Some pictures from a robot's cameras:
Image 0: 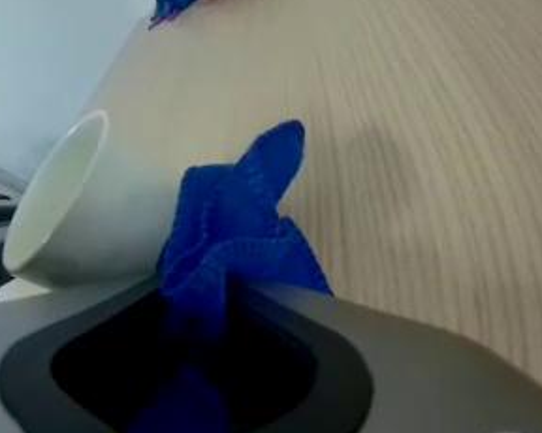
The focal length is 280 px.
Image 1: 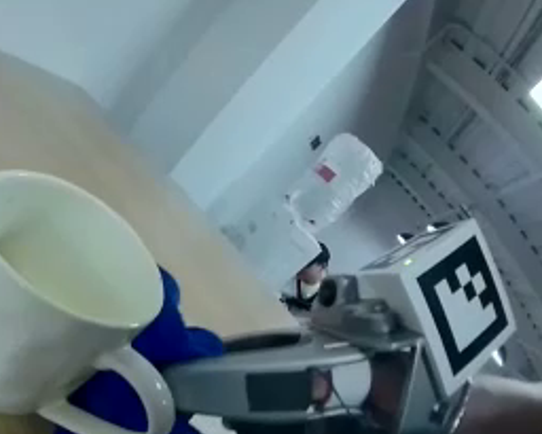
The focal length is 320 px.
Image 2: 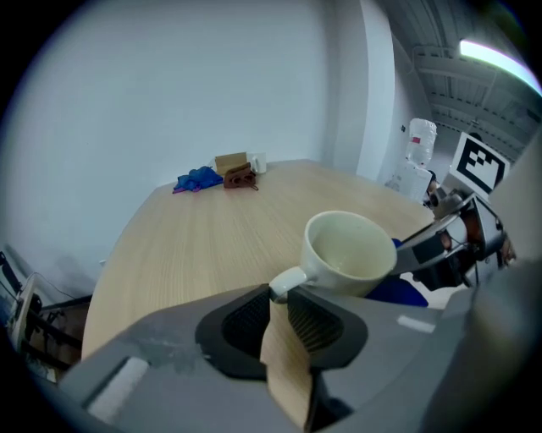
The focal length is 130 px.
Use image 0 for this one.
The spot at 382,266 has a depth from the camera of 11.9 centimeters.
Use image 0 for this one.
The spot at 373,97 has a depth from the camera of 15.1 centimeters.
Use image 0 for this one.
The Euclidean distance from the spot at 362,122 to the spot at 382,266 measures 7.3 centimeters.
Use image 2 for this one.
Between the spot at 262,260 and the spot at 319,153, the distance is 87.8 centimeters.
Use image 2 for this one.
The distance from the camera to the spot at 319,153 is 81.1 centimeters.
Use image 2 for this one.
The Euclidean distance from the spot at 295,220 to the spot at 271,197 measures 11.2 centimeters.
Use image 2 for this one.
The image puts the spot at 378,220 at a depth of 26.9 centimeters.
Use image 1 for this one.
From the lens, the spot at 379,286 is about 16.7 centimeters away.
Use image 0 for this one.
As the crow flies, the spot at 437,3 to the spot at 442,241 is 14.9 centimeters.
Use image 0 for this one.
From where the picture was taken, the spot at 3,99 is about 88.6 centimeters away.
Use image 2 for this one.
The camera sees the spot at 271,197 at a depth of 35.0 centimeters.
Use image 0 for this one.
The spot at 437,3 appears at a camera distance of 14.6 centimeters.
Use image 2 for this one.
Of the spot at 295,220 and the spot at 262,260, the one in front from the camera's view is the spot at 262,260.
